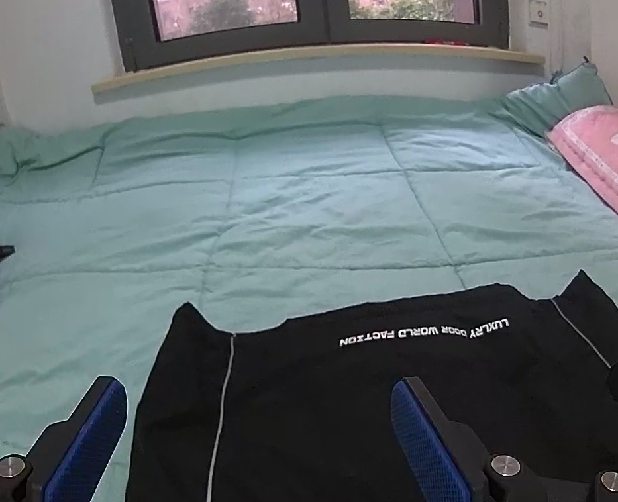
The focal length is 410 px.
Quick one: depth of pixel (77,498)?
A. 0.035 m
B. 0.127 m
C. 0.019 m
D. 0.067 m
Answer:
D.
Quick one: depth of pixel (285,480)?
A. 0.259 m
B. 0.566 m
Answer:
A.
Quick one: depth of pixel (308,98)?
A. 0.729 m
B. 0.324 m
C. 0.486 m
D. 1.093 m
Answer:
D.
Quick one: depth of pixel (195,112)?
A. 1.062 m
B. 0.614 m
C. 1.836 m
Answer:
A.
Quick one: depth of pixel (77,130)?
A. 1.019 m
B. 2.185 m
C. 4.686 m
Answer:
A.
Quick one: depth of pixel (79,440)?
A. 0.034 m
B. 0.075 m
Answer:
B.
